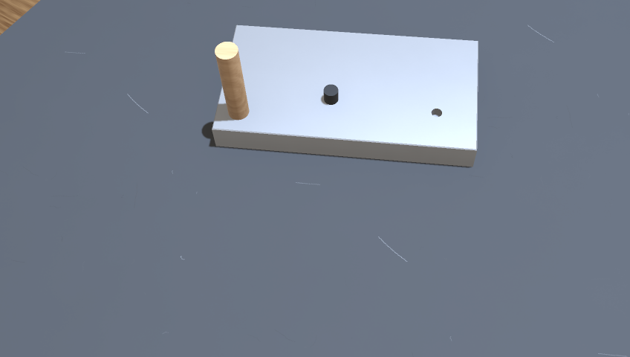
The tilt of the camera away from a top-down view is 32 degrees.
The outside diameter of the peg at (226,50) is 11 millimetres.
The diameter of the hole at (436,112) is 6 millimetres.
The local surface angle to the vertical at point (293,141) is 0 degrees.
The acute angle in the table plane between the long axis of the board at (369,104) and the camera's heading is 80 degrees.
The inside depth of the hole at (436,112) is 6 millimetres.
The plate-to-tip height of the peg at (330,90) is 8 millimetres.
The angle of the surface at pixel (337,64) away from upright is 90 degrees.
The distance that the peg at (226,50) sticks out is 49 millimetres.
